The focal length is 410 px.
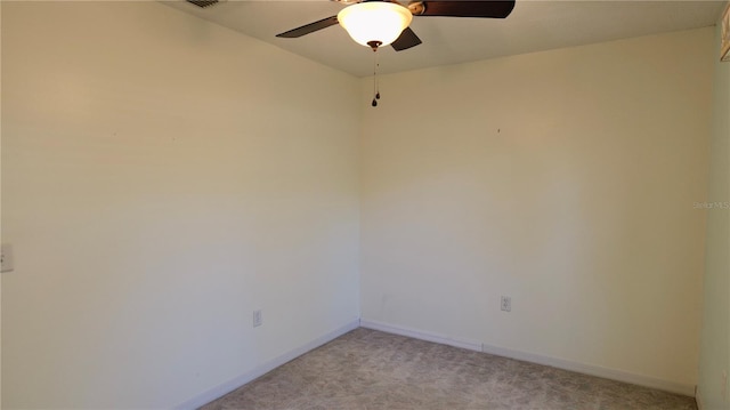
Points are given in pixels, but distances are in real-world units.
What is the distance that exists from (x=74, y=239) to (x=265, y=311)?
4.66 ft

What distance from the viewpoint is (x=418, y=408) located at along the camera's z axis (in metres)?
2.63

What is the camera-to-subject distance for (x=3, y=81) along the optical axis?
5.82 feet

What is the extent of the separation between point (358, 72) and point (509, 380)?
2.89 m

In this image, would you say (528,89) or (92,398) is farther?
(528,89)

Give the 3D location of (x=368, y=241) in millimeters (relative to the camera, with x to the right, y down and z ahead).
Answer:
(40, 366, 4109)

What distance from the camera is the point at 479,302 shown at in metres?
3.54

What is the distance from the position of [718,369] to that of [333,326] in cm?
273

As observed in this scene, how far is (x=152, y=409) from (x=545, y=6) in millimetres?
3227

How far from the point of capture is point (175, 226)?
2.47 metres

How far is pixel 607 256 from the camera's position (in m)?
3.02

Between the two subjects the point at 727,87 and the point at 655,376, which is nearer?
the point at 727,87

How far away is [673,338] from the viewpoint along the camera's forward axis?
2.83 meters

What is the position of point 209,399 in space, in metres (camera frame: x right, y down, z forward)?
(-1.02, 1.26, 2.68)

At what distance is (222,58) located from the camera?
2711 mm

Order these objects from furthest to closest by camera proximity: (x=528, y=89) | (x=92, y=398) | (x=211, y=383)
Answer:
(x=528, y=89)
(x=211, y=383)
(x=92, y=398)

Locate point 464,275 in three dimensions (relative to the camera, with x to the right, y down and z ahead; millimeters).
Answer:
(875, 620, 3596)

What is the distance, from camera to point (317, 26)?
73.9 inches

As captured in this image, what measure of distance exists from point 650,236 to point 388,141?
88.2 inches

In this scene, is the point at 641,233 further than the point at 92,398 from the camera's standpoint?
Yes

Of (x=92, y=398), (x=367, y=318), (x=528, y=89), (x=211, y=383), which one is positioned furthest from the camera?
(x=367, y=318)

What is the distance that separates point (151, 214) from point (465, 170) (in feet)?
8.02

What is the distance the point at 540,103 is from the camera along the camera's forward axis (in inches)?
127
